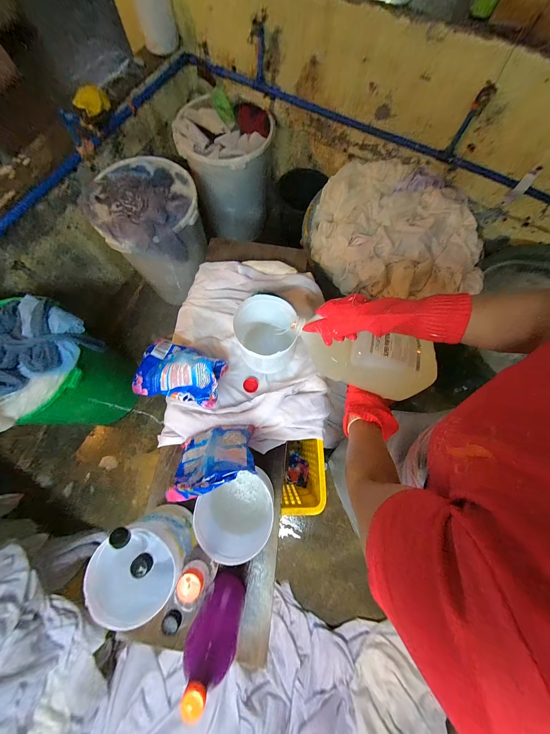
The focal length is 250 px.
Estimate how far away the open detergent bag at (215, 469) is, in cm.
54.1
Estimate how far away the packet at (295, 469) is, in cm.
84.9
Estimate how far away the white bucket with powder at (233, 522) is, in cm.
54.1
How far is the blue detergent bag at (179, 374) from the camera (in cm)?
63.5
